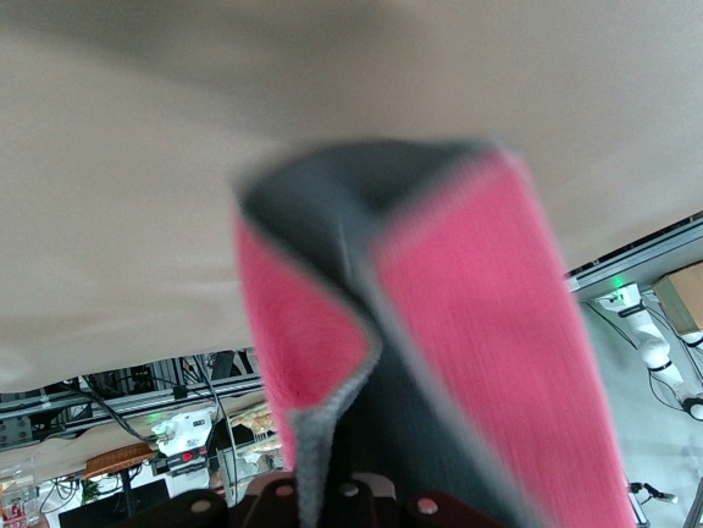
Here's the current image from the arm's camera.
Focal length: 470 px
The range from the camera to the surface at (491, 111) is 40 centimetres.
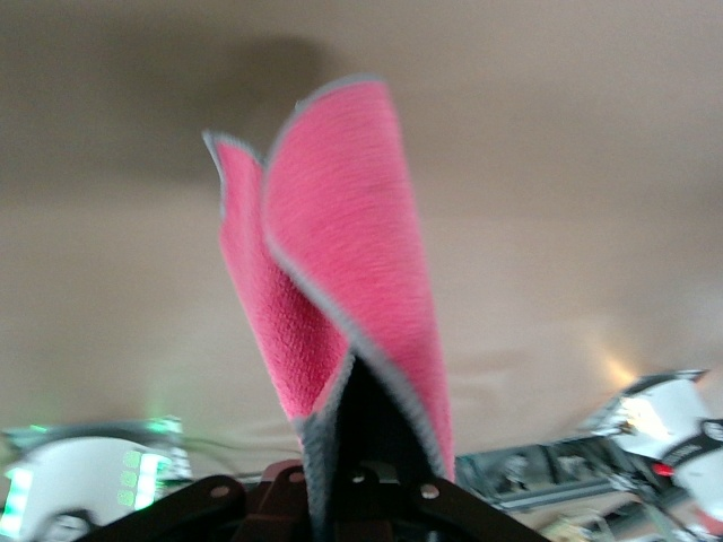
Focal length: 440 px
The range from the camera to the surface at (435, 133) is 37 centimetres.
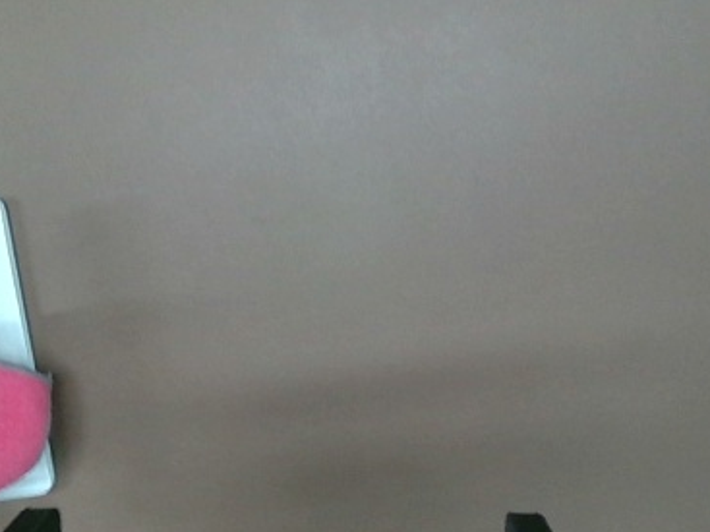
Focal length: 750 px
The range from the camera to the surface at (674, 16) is 54 centimetres.
